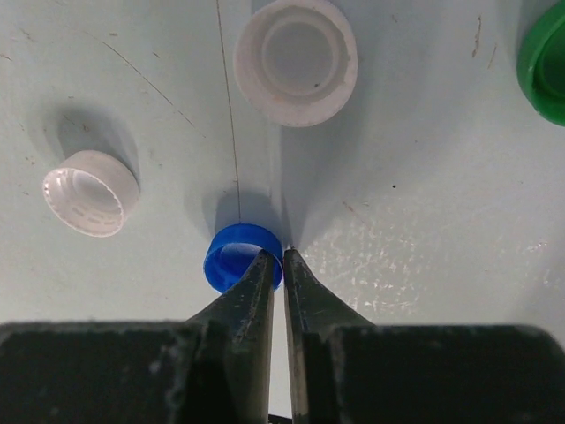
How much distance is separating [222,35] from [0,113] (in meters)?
0.092

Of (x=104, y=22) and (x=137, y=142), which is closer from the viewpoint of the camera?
(x=104, y=22)

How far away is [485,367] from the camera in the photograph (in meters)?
0.032

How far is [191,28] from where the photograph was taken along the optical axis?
0.106 metres

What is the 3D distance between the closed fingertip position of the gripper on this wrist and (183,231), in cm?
4.1

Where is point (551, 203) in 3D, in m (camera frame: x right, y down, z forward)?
(0.085, -0.003, 0.119)

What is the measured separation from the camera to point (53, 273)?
191 millimetres

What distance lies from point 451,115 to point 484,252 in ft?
0.181

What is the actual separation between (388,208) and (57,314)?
19.4cm

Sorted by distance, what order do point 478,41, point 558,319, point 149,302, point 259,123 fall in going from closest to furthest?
point 478,41 → point 259,123 → point 558,319 → point 149,302

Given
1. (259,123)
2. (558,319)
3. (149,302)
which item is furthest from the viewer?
(149,302)

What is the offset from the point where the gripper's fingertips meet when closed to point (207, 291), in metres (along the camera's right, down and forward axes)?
(-0.033, 0.019, 0.028)

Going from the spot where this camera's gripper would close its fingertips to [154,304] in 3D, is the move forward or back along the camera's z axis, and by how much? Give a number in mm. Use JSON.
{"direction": "forward", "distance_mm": 41}

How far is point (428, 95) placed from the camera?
106 mm

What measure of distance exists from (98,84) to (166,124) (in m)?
0.025

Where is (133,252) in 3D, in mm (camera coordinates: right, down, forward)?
(-67, 18, 169)

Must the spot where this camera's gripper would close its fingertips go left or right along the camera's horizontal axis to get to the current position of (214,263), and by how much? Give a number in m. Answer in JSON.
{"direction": "left", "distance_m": 0.025}

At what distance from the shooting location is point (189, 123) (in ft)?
0.409

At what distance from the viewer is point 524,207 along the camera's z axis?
0.122 m

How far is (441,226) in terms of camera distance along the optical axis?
0.432ft

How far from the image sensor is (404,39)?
0.322 feet

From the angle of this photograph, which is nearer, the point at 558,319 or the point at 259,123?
the point at 259,123

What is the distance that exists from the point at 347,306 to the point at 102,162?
0.100 meters

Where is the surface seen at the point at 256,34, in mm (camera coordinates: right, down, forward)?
(-7, -46, 98)

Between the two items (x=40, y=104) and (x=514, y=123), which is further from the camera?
(x=40, y=104)

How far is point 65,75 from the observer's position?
4.80 inches
